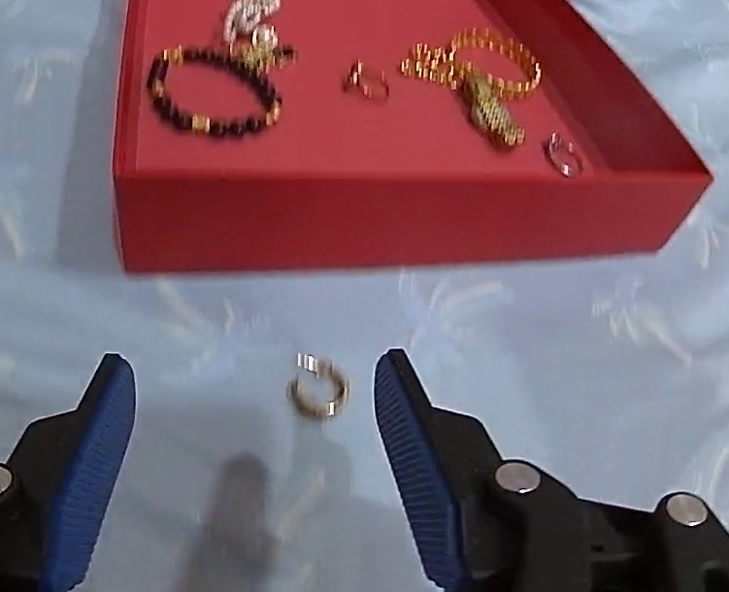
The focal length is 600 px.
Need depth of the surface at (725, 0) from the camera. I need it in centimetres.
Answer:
45.4
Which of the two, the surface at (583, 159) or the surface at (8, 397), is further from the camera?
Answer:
surface at (583, 159)
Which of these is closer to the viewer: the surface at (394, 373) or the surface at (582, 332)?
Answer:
surface at (394, 373)
